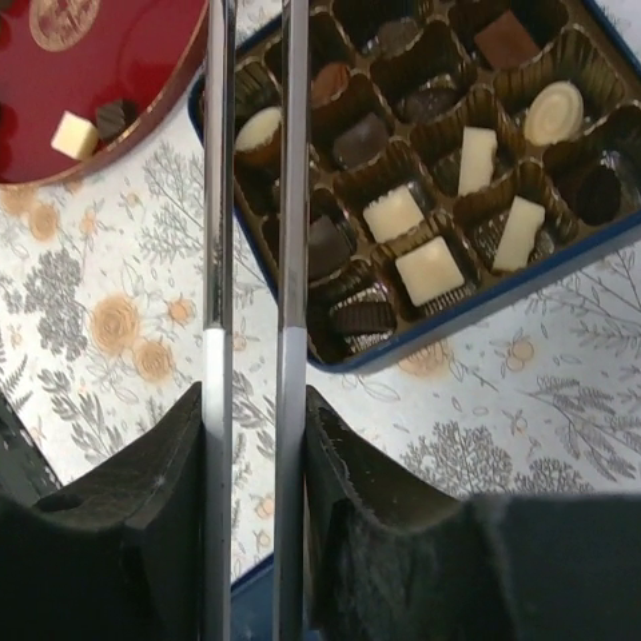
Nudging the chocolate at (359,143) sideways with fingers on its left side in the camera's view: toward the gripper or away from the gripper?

Away from the gripper.

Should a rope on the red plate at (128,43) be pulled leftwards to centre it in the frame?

No.

